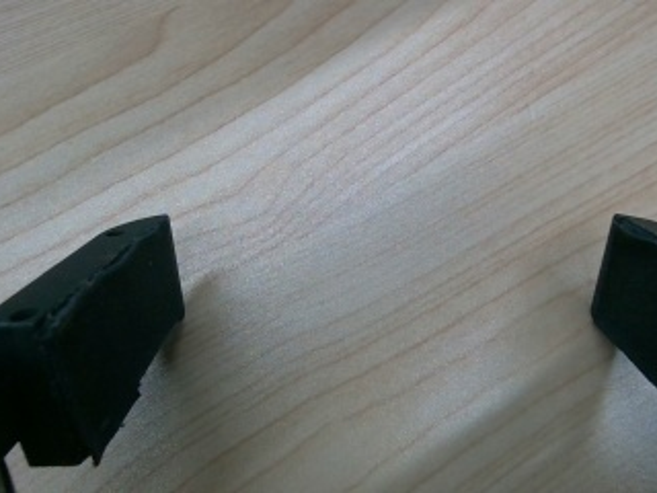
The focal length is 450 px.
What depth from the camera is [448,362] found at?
9.3 cm

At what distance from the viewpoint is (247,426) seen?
91 mm

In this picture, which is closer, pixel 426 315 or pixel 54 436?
pixel 54 436

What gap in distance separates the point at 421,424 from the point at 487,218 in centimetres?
5.0

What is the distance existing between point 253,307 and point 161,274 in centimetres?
2.3

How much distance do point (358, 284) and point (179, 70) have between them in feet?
0.26

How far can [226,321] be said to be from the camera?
0.10 meters

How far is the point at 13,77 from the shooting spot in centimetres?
12.9

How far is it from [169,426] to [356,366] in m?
0.04

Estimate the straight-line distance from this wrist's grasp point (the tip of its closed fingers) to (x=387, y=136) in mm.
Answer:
31

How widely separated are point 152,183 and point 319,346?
5.8cm

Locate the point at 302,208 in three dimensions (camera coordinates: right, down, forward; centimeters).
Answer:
(-0.6, -0.9, 10.9)

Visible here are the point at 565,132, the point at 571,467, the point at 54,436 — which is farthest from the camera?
the point at 565,132

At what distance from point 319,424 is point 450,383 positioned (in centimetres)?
2.8

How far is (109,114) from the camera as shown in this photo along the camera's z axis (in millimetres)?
123

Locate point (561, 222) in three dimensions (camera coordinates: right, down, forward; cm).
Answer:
(5.7, -0.6, 10.4)

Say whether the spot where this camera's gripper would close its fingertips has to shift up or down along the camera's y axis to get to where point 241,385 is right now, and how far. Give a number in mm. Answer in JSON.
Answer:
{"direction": "down", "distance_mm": 27}

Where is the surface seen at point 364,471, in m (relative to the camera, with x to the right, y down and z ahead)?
(0.007, 0.044, 0.086)

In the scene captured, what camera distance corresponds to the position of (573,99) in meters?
0.12

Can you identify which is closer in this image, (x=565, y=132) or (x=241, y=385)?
(x=241, y=385)

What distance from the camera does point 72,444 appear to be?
6.3 cm

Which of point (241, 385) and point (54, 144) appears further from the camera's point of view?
point (54, 144)

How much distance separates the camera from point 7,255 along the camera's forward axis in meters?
0.11

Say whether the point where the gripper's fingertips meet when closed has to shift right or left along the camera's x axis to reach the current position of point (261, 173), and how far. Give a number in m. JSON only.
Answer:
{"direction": "left", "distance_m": 0.034}

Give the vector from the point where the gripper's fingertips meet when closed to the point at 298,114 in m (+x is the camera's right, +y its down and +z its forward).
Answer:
(-0.025, -0.038, 0.009)

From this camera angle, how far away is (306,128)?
0.12m

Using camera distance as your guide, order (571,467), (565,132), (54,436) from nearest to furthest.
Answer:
1. (54,436)
2. (571,467)
3. (565,132)
